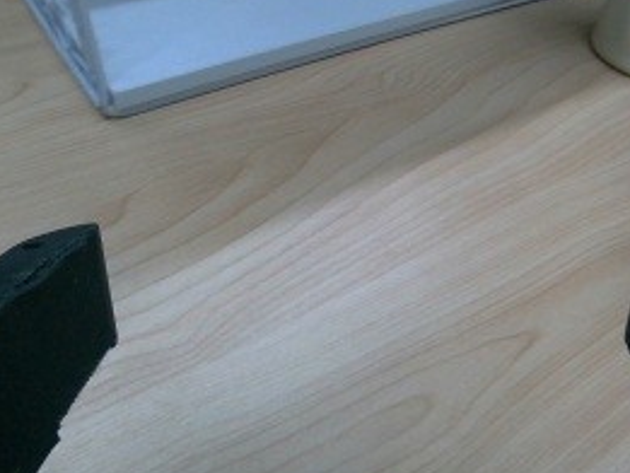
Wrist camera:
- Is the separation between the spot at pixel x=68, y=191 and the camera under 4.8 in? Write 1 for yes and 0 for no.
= 0
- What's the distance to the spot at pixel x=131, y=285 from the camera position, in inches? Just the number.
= 7.4
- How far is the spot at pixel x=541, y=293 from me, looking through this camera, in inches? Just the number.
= 7.8
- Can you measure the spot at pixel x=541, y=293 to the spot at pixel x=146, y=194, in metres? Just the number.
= 0.162
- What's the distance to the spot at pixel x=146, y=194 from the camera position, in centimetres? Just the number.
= 21.7
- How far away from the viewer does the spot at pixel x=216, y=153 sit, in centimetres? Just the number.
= 23.7
